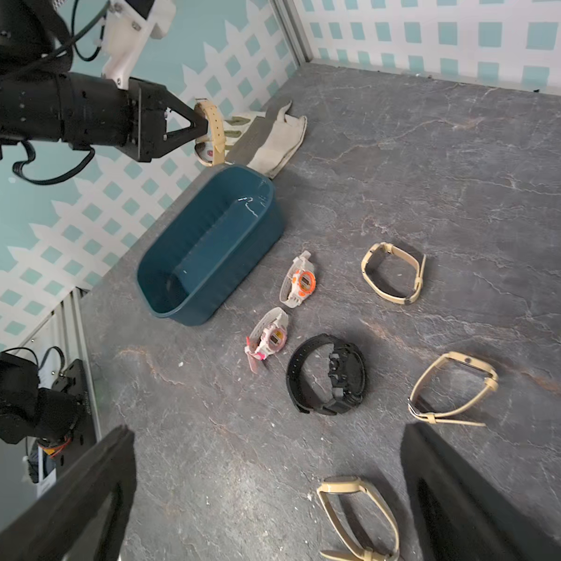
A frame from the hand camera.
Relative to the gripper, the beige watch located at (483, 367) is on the right.
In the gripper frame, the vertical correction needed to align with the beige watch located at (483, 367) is 9cm down.
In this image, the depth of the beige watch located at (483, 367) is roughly 25cm.
